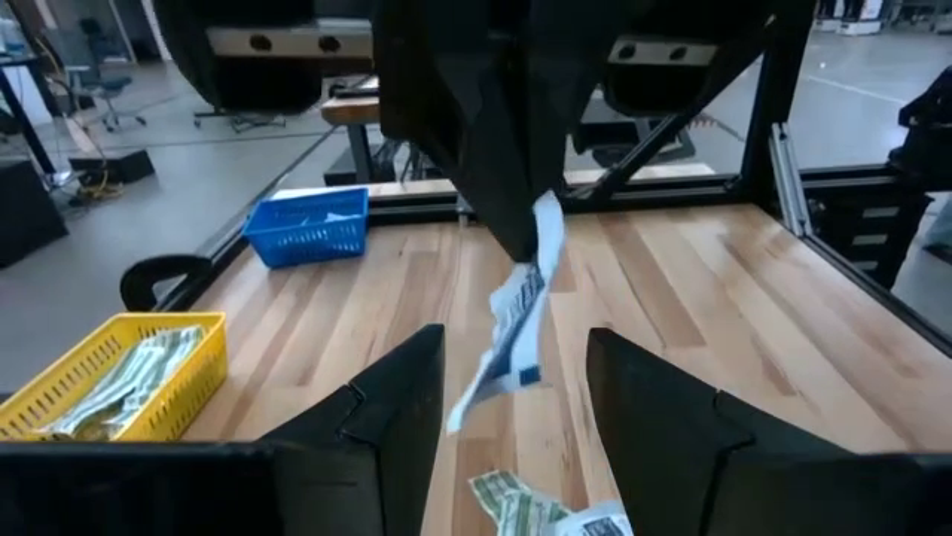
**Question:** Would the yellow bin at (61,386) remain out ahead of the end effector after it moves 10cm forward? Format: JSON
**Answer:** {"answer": true}

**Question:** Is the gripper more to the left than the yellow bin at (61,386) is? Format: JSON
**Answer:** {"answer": false}

